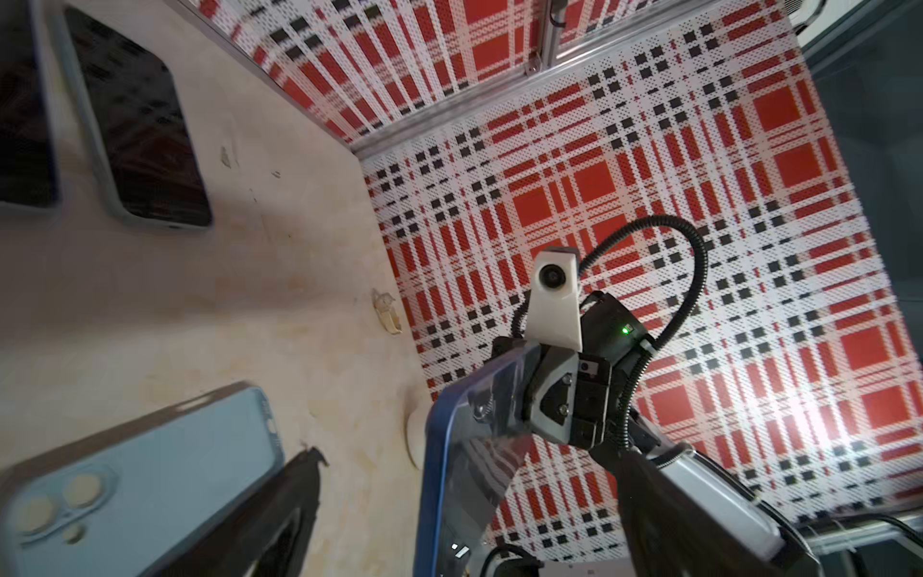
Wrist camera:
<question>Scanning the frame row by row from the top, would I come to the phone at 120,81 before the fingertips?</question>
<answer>Yes.</answer>
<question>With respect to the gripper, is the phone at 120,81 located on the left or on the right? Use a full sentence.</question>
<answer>With the gripper as reference, the phone at 120,81 sits to the left.</answer>
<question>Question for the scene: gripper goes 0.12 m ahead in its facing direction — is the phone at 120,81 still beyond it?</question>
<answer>yes</answer>
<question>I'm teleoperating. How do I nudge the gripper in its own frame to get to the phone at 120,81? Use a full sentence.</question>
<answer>Measured from the fingertips in the end effector's frame, the phone at 120,81 lies 0.256 m to the left, 0.106 m up and 0.221 m forward.</answer>
